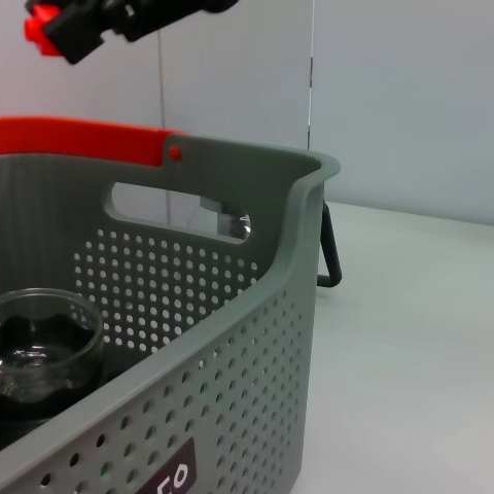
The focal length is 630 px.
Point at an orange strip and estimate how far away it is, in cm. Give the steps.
Pixel: (10, 134)
Edge pixels: (77, 155), (79, 119)
Span in pixels = sqrt((79 - 77)^2 + (155 - 119)^2) = 36 px
Actual span ≈ 2.4 cm
Distance from the camera = focal length * actual span / span in pixels = 630 * 2.4 / 36 = 42.0 cm
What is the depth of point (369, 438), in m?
0.419
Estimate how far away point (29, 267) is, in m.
0.437
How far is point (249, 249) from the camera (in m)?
0.389
